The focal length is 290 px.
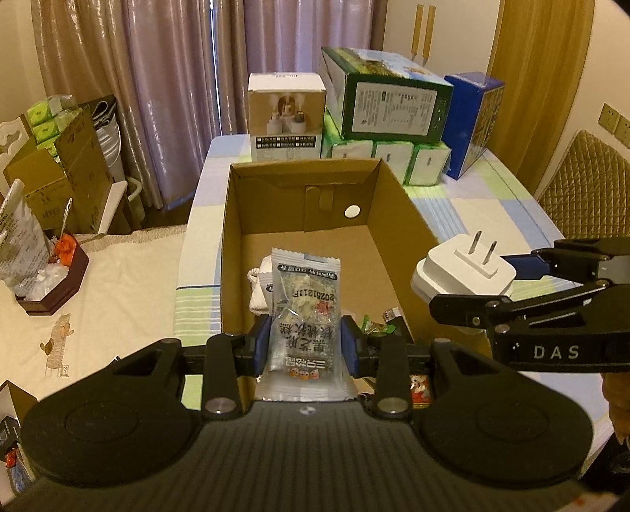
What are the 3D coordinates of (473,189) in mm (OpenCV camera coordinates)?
(382, -139, 591)

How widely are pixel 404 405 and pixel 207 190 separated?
0.539 m

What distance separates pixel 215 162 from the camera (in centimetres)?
60.1

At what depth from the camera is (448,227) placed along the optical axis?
49.9 cm

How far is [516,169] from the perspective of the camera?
2.904 feet

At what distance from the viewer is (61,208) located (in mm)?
740

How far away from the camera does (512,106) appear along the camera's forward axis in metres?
0.682

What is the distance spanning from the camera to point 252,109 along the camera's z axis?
0.458 meters

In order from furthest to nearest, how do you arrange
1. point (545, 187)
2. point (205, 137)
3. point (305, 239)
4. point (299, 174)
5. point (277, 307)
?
point (205, 137) → point (545, 187) → point (305, 239) → point (299, 174) → point (277, 307)

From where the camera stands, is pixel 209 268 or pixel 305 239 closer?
pixel 209 268

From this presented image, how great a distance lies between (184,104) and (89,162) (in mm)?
628

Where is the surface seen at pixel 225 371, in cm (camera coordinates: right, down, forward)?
(-2.3, 3.4, 7.5)

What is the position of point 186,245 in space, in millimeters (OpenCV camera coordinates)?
(-191, -6, 440)

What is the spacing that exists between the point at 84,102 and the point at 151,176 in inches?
24.88

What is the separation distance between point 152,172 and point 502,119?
1.683 meters

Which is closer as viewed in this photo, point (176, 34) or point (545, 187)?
point (545, 187)

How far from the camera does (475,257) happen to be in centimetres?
17.1

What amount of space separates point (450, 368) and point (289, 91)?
48.3cm

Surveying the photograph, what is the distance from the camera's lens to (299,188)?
408mm

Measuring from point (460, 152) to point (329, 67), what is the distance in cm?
33.4

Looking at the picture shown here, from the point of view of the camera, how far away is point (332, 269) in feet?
0.543

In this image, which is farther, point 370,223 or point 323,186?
point 370,223

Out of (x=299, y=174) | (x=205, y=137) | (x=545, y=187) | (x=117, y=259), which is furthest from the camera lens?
(x=205, y=137)
